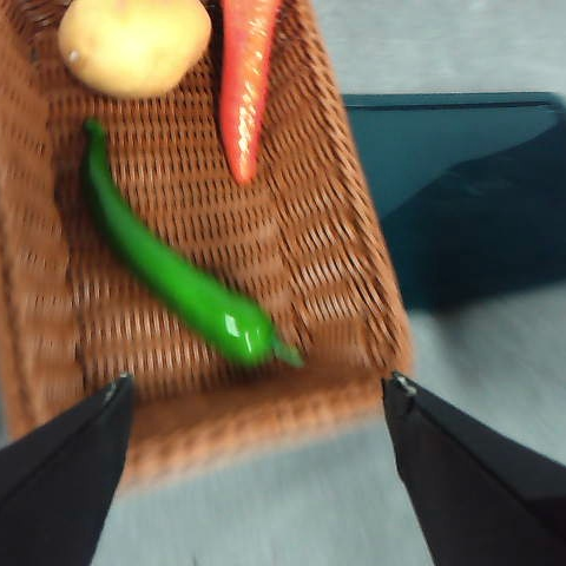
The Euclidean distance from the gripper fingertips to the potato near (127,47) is 0.221 metres.
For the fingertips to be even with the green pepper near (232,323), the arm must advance 0.134 metres.
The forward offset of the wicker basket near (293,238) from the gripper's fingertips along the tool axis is 0.203 metres.
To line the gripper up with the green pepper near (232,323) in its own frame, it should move 0.015 metres to the left and 0.043 metres down.
